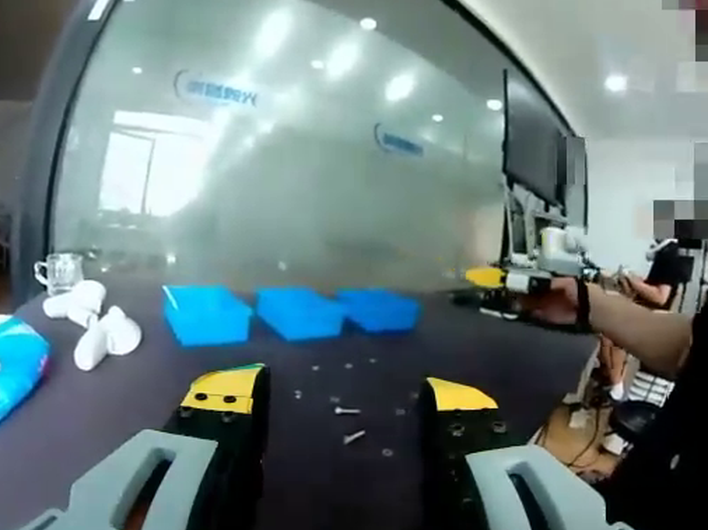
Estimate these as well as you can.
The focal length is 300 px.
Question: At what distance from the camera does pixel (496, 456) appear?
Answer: Close to 59 millimeters.

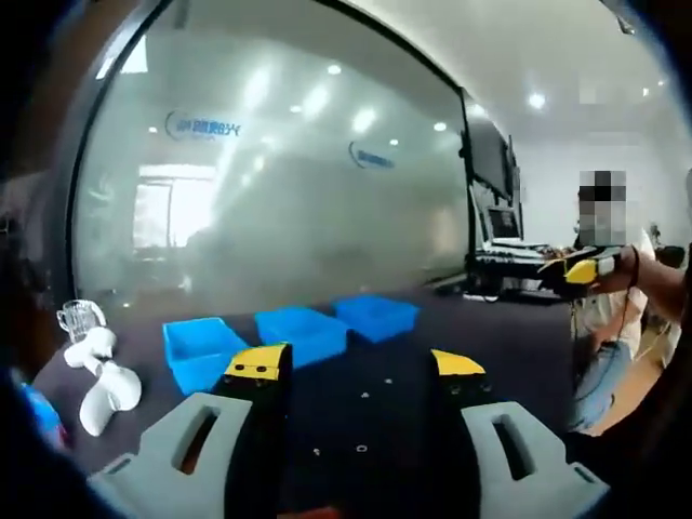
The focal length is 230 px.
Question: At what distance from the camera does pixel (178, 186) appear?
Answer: Close to 464 millimeters.

